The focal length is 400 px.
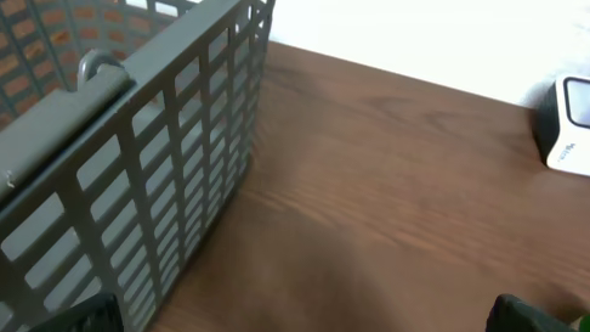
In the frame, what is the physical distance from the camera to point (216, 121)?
10.89 inches

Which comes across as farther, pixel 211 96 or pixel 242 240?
pixel 242 240

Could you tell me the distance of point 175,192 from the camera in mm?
256

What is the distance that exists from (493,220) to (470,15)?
309 millimetres

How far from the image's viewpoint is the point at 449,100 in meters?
0.63

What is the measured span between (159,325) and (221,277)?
0.07 m

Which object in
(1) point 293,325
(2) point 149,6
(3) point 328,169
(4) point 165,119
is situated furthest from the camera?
(3) point 328,169

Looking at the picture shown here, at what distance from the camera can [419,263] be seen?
418 millimetres

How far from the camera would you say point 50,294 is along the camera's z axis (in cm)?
17.7

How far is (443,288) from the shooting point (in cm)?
40.0

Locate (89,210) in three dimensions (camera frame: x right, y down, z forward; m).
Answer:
(-0.089, 0.020, 0.172)

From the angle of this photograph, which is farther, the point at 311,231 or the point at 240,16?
the point at 311,231

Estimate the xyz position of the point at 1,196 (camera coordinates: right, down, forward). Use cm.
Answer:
(-7.7, 0.8, 10.4)

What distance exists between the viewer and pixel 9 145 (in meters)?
0.11

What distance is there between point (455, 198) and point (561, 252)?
0.13 m

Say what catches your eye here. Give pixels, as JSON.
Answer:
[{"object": "dark-framed window", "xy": [582, 121]}]

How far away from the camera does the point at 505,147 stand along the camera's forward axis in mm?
566

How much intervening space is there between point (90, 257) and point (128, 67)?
0.309ft
